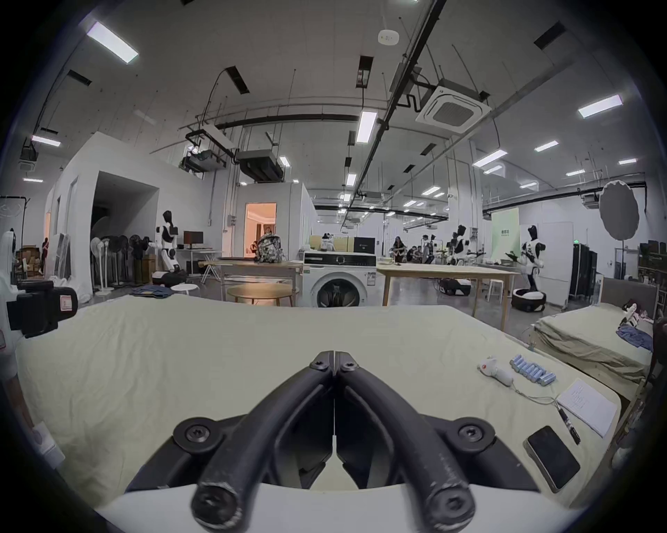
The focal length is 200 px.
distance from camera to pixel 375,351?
The estimated depth of pixel 375,351 from the camera is 59.0 cm.
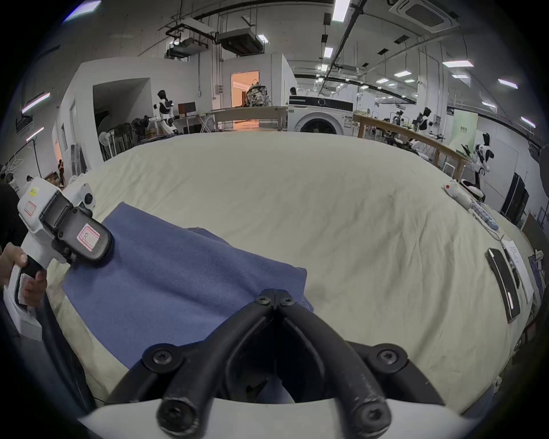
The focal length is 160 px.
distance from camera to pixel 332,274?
The estimated depth of pixel 332,274 from the camera is 14.8 cm.
